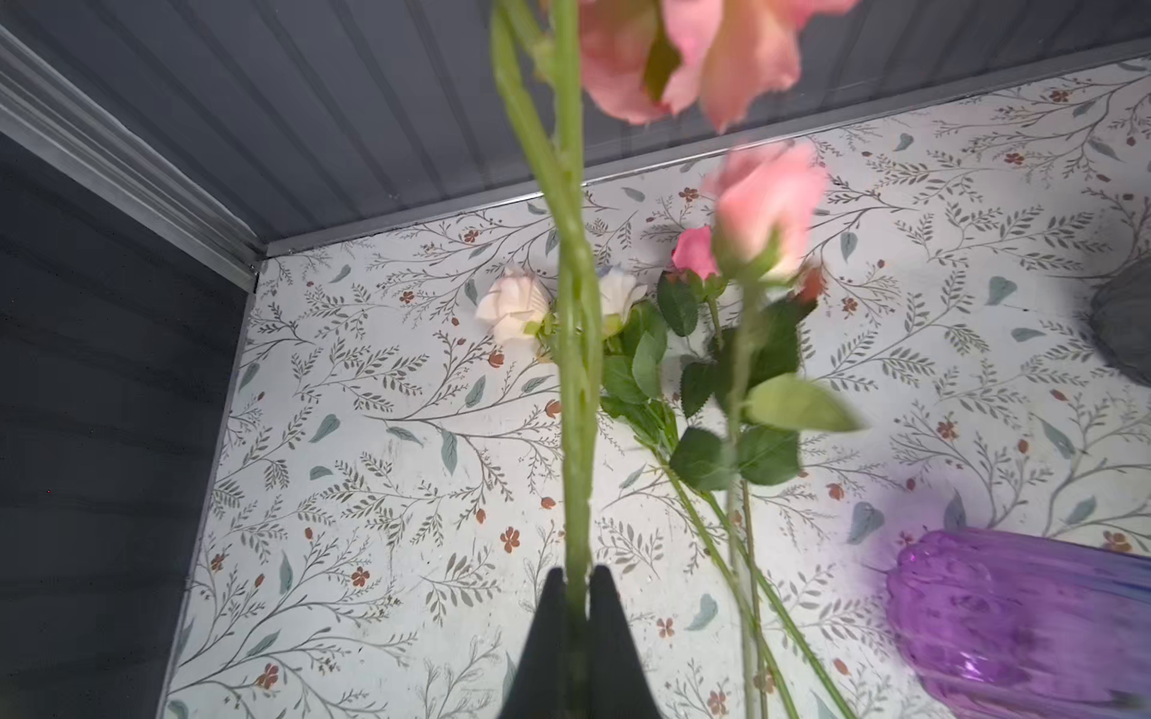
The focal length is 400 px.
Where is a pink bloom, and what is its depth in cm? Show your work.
Pixel: (693, 256)
Edges: (688, 229), (697, 275)
Span in pixels = √((697 − 688)² + (275 − 229)²) = 47 px
Actual span ≈ 3.8 cm
Depth = focal length × actual span / span in pixels = 400 × 3.8 / 47 = 32.3 cm
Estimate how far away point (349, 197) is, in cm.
48.3
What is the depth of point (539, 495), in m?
0.333
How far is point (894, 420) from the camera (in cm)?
31.4
